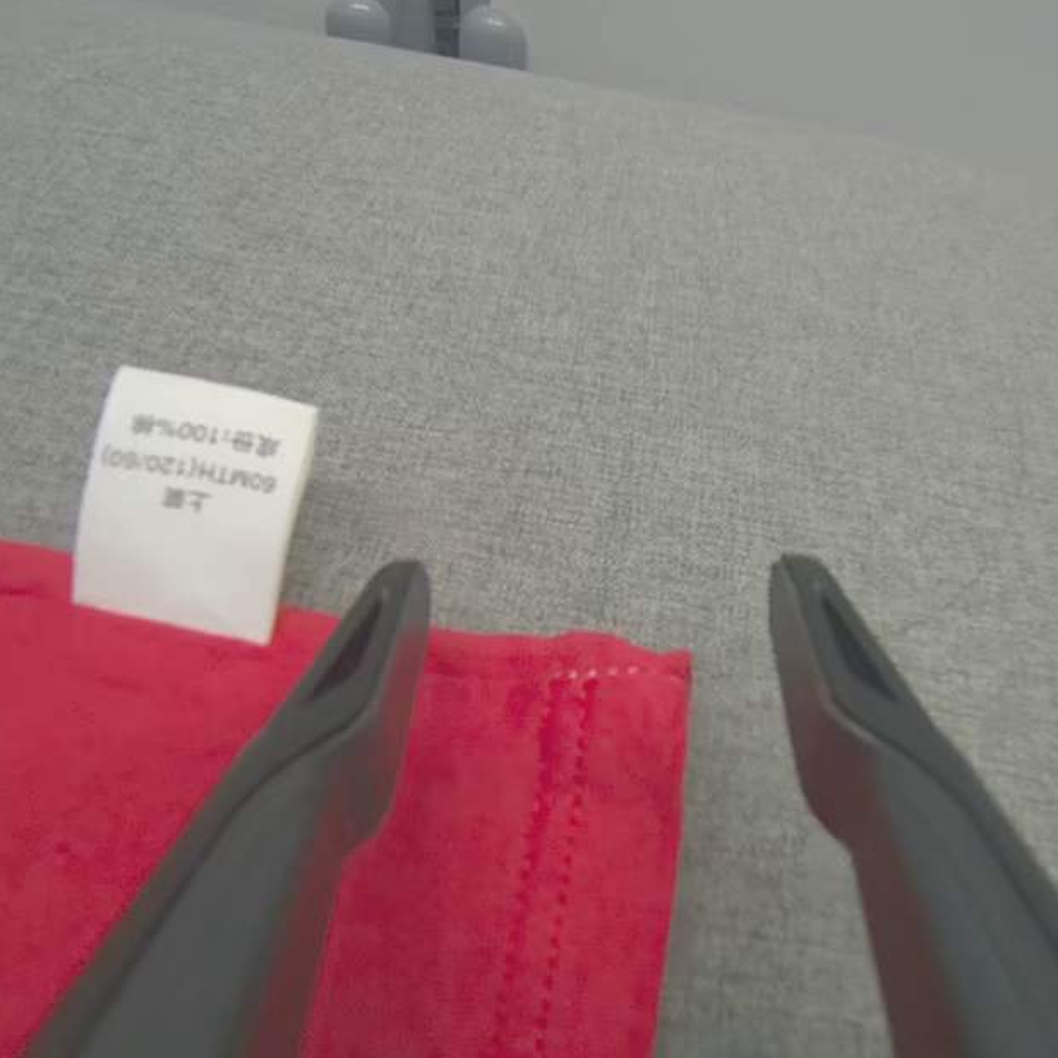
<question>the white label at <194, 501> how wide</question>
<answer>Approximately 2.5cm</answer>
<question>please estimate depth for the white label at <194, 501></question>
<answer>Approximately 10.2cm</answer>
